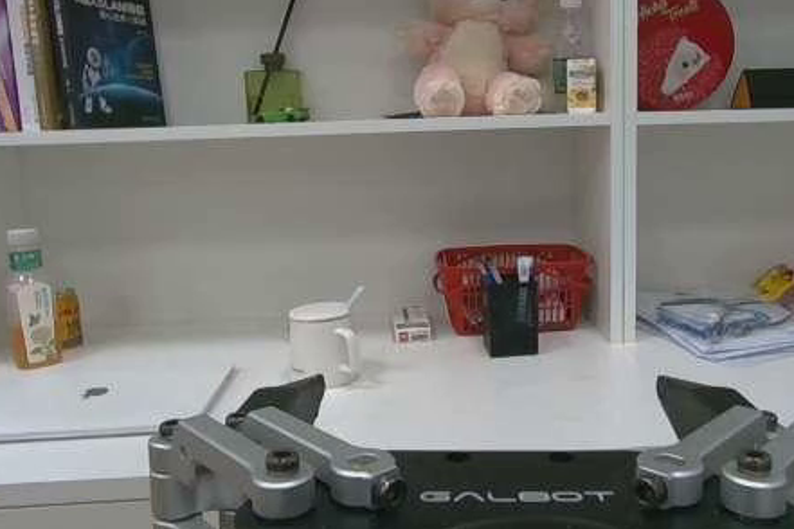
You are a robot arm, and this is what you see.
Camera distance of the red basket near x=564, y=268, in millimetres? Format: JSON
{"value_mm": 1102}
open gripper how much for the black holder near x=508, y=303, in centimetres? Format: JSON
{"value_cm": 7.5}
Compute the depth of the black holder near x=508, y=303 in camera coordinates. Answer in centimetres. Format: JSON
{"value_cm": 100.5}
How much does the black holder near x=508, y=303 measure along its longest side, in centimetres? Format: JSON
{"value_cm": 11.0}
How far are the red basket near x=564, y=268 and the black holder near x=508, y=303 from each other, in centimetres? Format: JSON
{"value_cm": 14.2}
